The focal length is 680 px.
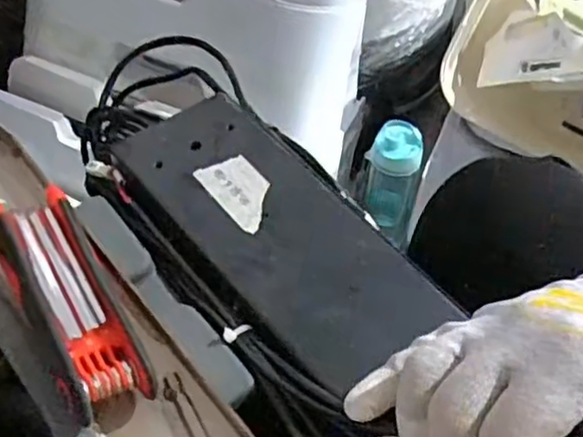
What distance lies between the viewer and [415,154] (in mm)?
909

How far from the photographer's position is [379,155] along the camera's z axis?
0.906 meters

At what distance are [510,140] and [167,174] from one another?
2.323 feet

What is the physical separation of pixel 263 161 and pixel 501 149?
666mm

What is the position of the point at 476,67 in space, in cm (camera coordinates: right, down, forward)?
(27.4, -22.3, 102.3)

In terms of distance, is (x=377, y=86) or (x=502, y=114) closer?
(x=502, y=114)

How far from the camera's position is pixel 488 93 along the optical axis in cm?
96.3

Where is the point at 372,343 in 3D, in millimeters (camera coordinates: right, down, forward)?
(39, 60, 324)

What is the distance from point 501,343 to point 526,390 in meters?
0.022

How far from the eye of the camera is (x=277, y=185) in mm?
376

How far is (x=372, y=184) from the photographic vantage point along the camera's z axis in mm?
1039

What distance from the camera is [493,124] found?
975 millimetres

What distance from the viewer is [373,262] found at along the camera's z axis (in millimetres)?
353

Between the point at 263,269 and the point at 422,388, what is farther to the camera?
the point at 263,269

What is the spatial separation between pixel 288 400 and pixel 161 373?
0.194ft

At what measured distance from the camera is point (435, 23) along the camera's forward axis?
42.19 inches

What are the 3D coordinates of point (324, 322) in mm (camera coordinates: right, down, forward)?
(16, 51, 330)

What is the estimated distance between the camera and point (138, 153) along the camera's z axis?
0.389 metres

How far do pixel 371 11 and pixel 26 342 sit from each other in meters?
0.810

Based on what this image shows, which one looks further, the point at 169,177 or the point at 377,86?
the point at 377,86

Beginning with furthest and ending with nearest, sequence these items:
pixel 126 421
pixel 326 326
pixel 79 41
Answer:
pixel 79 41 > pixel 326 326 > pixel 126 421

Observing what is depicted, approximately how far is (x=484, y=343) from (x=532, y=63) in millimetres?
727

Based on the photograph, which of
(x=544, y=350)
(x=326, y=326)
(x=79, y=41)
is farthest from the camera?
(x=79, y=41)
